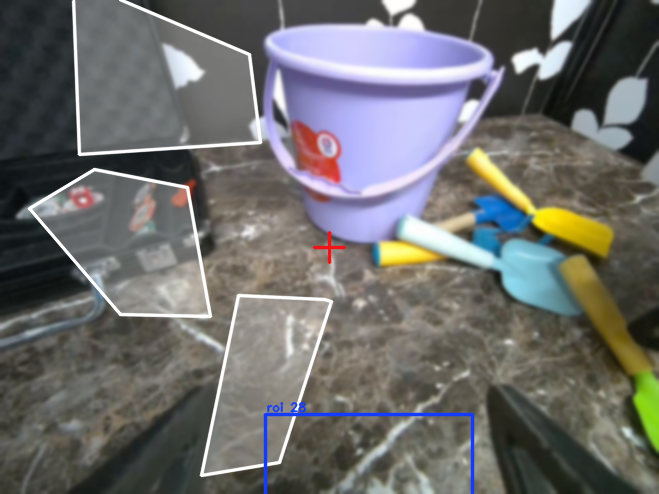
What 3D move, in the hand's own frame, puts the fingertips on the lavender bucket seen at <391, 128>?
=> 0.032 meters right, 0.062 meters up and 0.174 meters forward
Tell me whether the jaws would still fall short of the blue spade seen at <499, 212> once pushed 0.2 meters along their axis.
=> yes
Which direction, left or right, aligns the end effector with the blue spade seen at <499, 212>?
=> right
